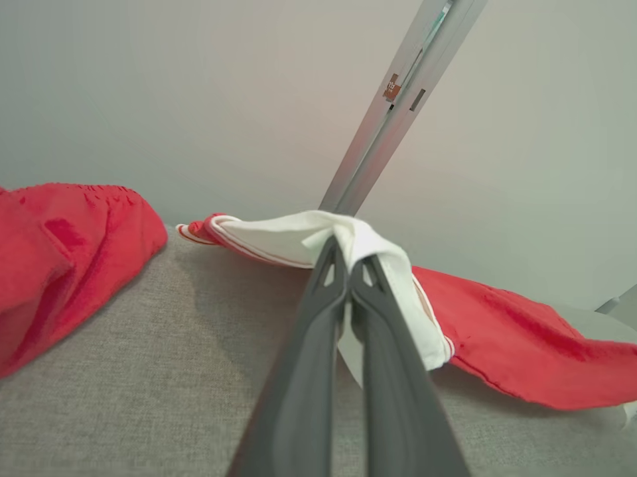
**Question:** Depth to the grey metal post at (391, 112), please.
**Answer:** 48.7 centimeters

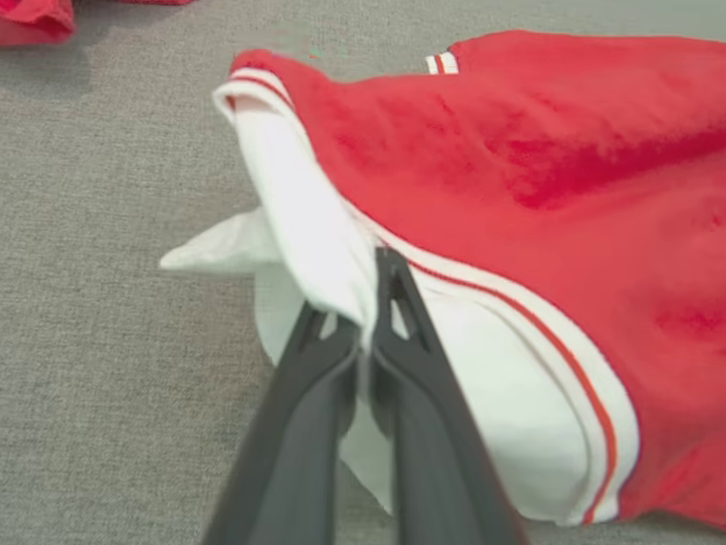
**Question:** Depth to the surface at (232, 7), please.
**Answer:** 32.6 centimeters

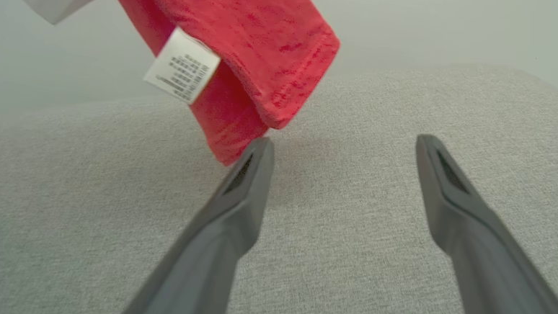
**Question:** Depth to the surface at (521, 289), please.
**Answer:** 5.9 centimeters

